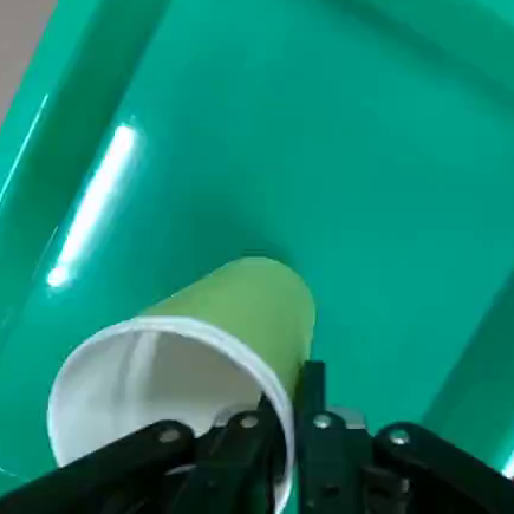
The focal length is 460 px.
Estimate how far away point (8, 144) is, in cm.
17.6
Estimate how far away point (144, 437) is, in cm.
10.2
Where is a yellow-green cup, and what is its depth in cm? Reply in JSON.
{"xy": [226, 342], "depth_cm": 11.2}
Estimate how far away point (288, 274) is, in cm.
20.1
